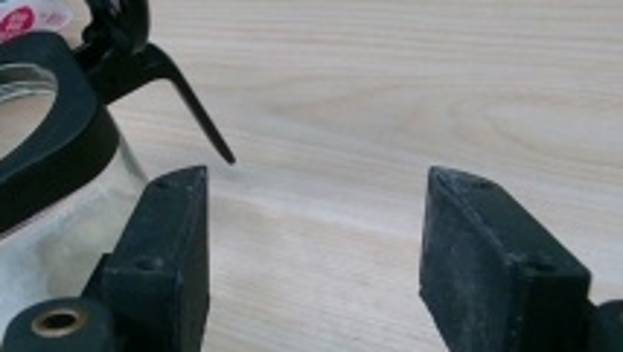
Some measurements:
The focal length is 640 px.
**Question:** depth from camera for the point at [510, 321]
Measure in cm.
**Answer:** Approximately 7.5 centimeters.

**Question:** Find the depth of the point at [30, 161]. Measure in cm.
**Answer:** Approximately 15.5 centimeters.

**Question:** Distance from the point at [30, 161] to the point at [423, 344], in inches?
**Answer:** Approximately 4.8 inches.

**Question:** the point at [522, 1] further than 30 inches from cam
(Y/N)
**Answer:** N.

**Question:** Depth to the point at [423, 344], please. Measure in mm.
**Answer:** Approximately 190 millimeters.

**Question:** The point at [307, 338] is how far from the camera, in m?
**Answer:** Approximately 0.199 meters.

